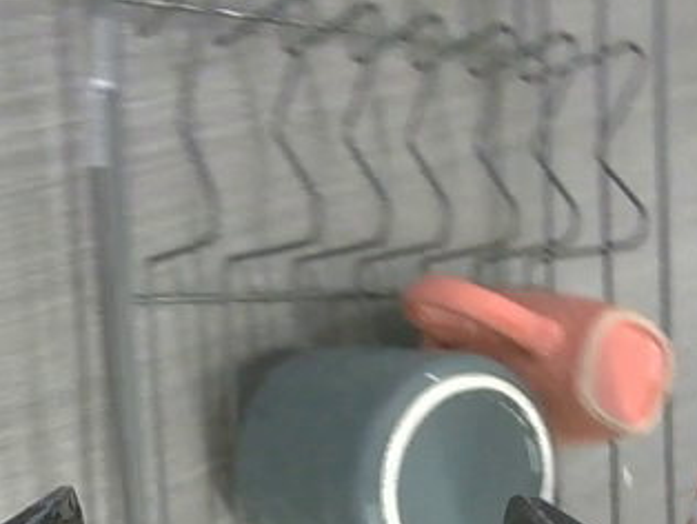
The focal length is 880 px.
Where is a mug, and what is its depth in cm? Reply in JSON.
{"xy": [385, 462], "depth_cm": 26.4}
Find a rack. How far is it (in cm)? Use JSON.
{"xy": [385, 78], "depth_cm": 38.8}
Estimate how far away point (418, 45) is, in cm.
39.5
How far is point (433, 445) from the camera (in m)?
0.27
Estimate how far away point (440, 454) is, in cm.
27.5
